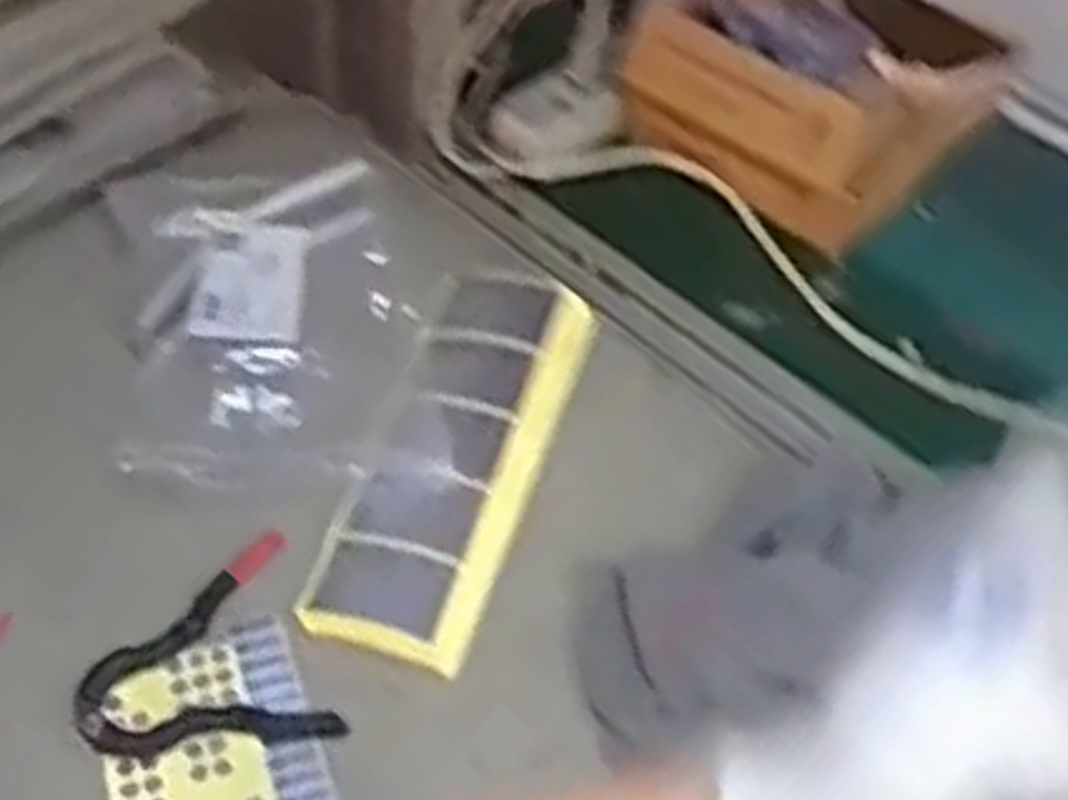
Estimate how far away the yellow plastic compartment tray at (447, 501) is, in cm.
92.3
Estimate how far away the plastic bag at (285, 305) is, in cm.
98.0
